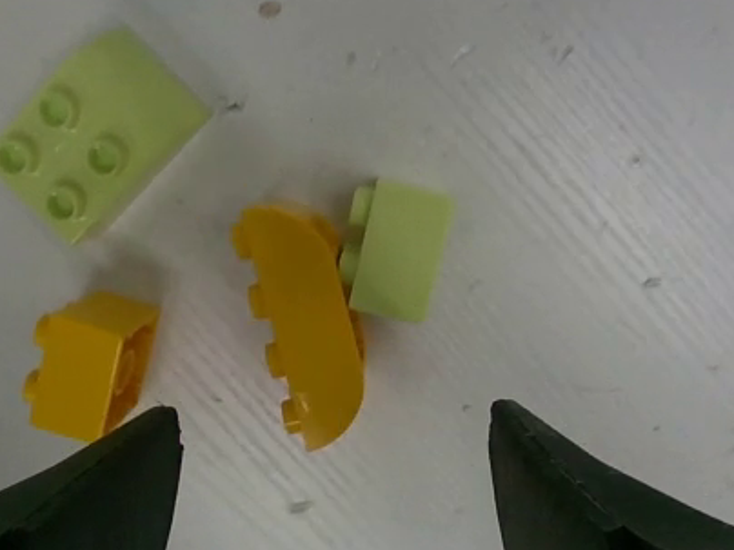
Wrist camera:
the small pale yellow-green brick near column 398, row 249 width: 0.025 metres
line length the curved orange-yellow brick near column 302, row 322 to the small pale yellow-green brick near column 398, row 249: 0.030 metres
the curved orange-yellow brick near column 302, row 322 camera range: 0.178 metres
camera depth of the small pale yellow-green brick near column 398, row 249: 0.172 metres
